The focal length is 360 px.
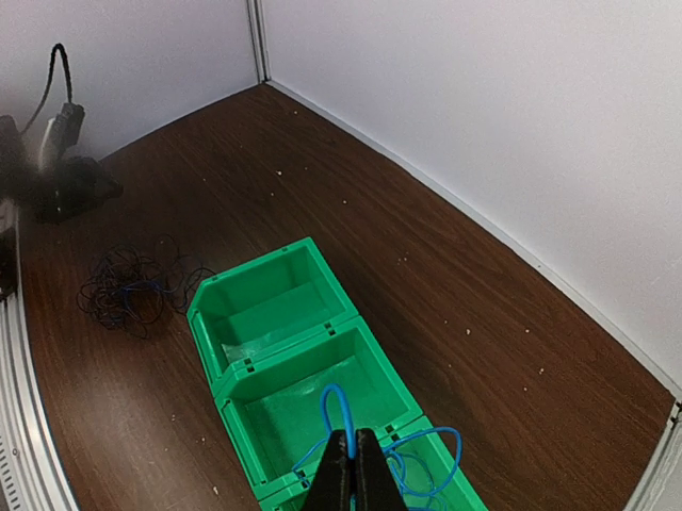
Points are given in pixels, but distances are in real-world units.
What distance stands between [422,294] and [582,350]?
246mm

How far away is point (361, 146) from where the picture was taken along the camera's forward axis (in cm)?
67.2

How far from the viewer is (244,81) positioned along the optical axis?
2.875ft

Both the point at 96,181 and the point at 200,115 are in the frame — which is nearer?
the point at 96,181

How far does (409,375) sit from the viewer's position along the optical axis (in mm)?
407

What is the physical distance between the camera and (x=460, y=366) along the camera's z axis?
412 mm

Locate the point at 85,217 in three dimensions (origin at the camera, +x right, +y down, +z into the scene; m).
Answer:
(-0.503, -0.069, 0.570)

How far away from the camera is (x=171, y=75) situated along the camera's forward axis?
0.725 meters

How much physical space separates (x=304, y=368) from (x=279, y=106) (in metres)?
0.619

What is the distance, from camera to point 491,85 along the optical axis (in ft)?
1.415

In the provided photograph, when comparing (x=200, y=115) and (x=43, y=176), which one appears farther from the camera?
(x=200, y=115)

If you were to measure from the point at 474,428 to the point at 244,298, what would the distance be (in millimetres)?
319

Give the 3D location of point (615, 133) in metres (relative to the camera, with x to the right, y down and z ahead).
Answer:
(0.314, -0.140, 0.325)

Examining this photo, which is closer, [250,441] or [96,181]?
[250,441]

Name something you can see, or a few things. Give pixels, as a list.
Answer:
- light blue cable [345,413]

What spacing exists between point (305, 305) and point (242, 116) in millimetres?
511

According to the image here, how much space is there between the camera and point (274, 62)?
838mm

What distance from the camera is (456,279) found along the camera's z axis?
490mm
